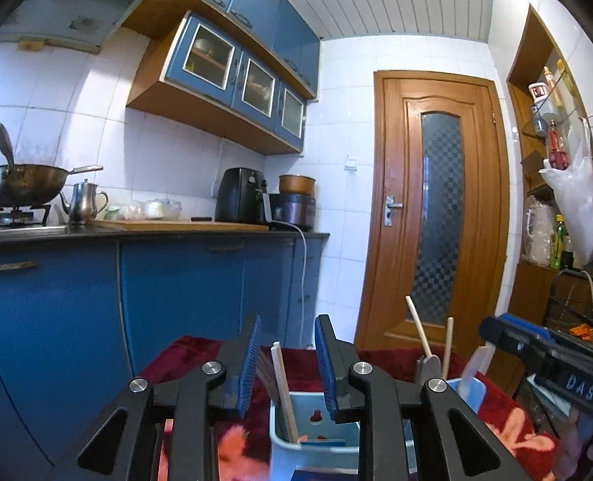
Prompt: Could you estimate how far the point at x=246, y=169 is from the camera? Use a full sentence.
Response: The point at x=246, y=169 is at a depth of 1.15m.

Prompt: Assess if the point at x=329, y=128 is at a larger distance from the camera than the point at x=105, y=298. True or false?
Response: true

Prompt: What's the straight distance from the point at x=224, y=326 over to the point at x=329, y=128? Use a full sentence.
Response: distance from the point at x=224, y=326 to the point at x=329, y=128 is roughly 1.37m

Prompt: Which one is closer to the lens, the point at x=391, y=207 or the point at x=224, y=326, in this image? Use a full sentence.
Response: Of the point at x=391, y=207 and the point at x=224, y=326, the shallower in depth is the point at x=224, y=326.

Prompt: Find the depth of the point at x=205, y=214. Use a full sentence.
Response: From the lens, the point at x=205, y=214 is about 1.31m away.

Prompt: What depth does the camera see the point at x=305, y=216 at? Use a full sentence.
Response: Along the camera's viewing axis, the point at x=305, y=216 is 1.42m out.

